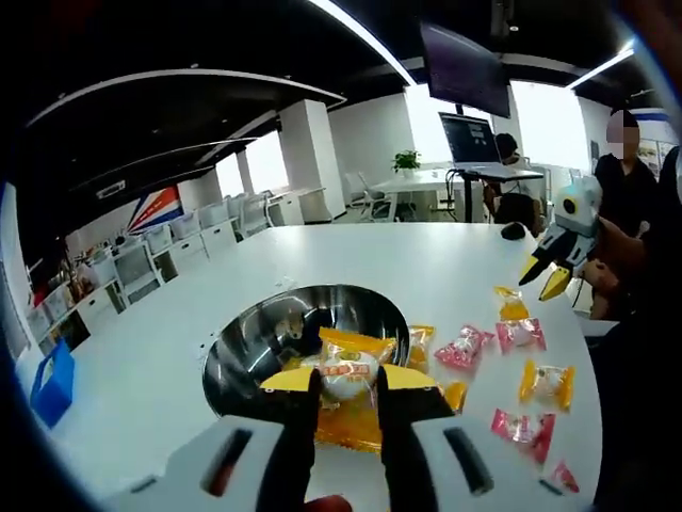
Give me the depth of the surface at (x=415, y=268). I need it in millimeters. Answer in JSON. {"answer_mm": 467}
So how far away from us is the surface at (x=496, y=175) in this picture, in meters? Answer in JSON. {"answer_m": 0.585}
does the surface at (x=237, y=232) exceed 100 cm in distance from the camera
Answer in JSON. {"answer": true}
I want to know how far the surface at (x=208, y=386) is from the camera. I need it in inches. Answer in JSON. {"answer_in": 5.8}
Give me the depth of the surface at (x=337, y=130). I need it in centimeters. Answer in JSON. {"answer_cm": 451.5}
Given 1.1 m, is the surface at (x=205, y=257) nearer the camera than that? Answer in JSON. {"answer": false}
